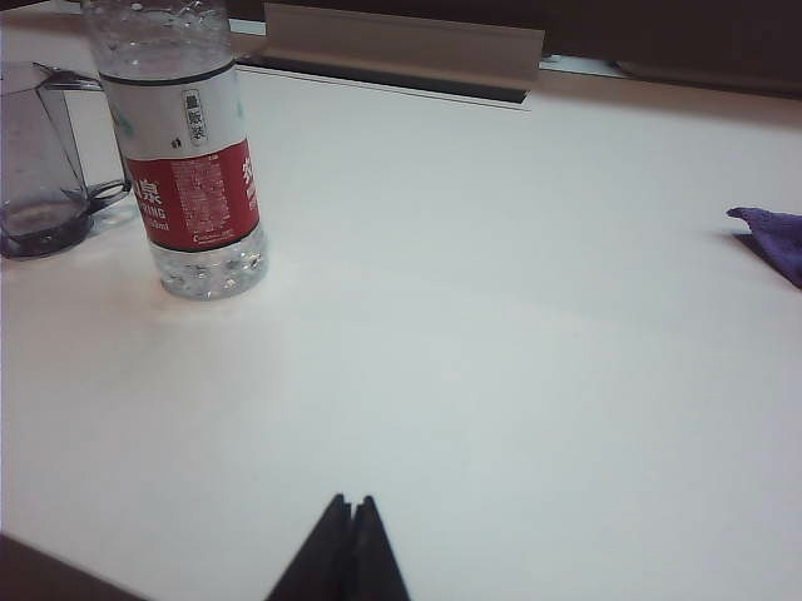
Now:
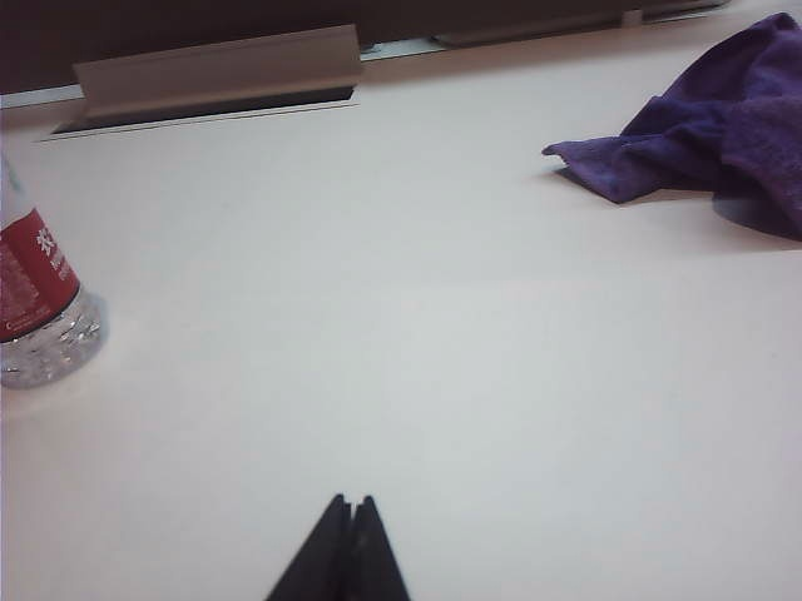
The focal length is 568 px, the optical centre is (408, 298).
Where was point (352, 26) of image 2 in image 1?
[542, 33]
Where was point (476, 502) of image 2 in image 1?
[613, 552]
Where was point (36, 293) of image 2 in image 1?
[228, 216]
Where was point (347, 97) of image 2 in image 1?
[520, 100]
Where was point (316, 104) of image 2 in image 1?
[489, 100]
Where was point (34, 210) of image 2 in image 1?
[245, 139]
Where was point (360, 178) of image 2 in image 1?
[523, 186]
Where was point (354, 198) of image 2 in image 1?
[515, 204]
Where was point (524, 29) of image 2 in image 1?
[715, 78]
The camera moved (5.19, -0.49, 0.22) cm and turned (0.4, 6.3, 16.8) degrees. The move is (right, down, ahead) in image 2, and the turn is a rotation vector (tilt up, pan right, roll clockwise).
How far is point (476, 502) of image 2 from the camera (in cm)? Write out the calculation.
In image 1: (613, 552)
Lens distortion: small
Corrected for the turn = (613, 552) rotated by (-0.4, -6.3, -16.8) degrees = (608, 488)
Parallax in x = 608 − 476 = 132 px
Pixels from centre = 608 − 408 = 200 px
Depth = (focal length × move right − pixels from centre × move ahead) ÷ parallax = (568 × 5.19 − 200 × 0.22) ÷ 132 = (2947.92 − 44) ÷ 132 = 2903.92 ÷ 132 = 22.0 cm
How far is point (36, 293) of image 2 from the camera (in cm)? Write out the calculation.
In image 1: (228, 216)
Lens distortion: small
Corrected for the turn = (228, 216) rotated by (-0.4, -6.3, -16.8) degrees = (141, 284)
Parallax in x = 141 − 36 = 105 px
Pixels from centre = 141 − 408 = -267 px
Depth = (focal length × move right − pixels from centre × move ahead) ÷ parallax = (568 × 5.19 − (-267) × 0.22) ÷ 105 = (2947.92 − (-58.74)) ÷ 105 = 3006.66 ÷ 105 = 28.6 cm
